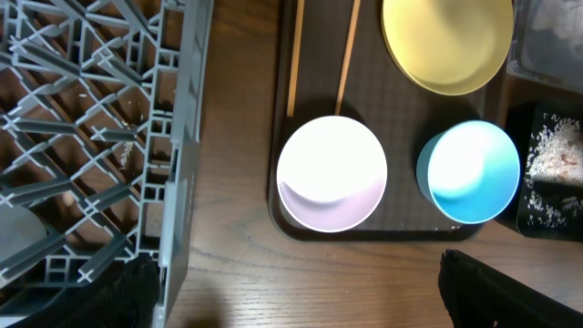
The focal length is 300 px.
1. Panning which way, left or right, would bring the cup through the centre of the view before it exits?
right
2. Does the part of the grey dish rack at (41, 53) lie within pixel columns width / 2 to width?
no
3. Scanning this image left to right, as in English, would you reach the black tray at (405, 113) before or after the centre?
after
4. If every pixel's y were replaced by height minus y, which side would the black tray at (405, 113) land on, left or right?
right
